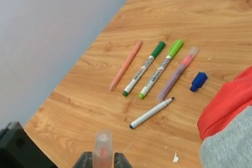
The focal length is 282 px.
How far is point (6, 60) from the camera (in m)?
0.745
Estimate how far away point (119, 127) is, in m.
0.502
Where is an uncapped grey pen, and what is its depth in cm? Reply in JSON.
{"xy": [151, 114], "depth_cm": 46.2}
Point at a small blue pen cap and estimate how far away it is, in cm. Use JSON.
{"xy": [198, 81], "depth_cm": 43.5}
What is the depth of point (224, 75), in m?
0.422
